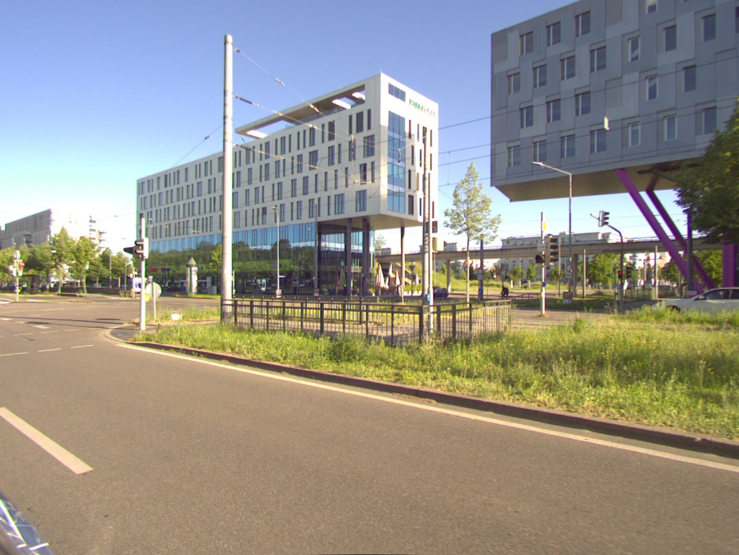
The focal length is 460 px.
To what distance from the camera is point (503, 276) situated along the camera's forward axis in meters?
45.7

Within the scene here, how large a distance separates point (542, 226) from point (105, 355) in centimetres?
1700

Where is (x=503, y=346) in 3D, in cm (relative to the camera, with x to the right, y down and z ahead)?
(254, 126, 872)

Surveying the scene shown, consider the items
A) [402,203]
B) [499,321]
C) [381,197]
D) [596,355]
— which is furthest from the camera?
[402,203]

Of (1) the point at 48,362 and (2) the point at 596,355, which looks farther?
(1) the point at 48,362

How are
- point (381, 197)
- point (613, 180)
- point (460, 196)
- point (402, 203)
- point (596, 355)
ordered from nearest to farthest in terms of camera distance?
1. point (596, 355)
2. point (460, 196)
3. point (613, 180)
4. point (381, 197)
5. point (402, 203)

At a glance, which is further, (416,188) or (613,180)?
(416,188)

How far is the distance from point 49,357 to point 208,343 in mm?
3206

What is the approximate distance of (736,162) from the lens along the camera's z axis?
86.7 feet

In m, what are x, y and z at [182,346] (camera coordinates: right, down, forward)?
(-4.09, 1.46, 10.03)

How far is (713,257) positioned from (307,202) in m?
56.9

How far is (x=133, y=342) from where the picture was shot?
11431mm

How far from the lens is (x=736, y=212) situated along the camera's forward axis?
84.9 feet

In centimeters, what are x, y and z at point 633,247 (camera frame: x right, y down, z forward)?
(3414, -384, 5972)

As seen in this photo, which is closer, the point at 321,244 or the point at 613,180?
the point at 613,180

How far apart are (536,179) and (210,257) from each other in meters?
42.8

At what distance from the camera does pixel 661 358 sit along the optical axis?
6246mm

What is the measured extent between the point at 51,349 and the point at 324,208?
5656 cm

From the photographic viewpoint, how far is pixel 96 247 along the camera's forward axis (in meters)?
60.4

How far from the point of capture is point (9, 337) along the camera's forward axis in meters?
13.5

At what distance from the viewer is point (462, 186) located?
22.4 metres

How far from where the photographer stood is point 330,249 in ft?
230

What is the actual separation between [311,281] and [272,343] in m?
58.6
